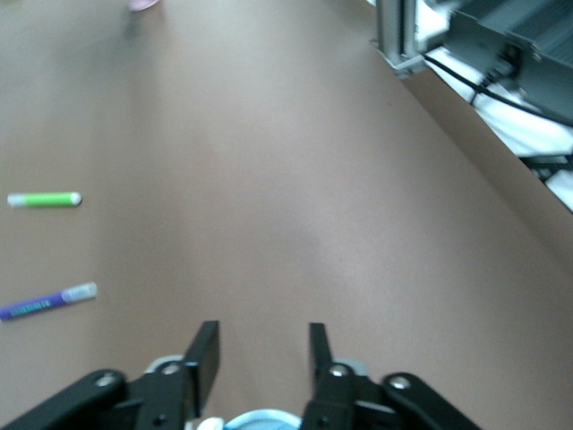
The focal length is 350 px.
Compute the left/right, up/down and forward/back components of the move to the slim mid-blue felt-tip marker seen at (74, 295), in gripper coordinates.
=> 23.2 centimetres left, 5.7 centimetres down, 22.6 centimetres forward.
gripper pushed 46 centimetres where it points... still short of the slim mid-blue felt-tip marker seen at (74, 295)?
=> Nope.
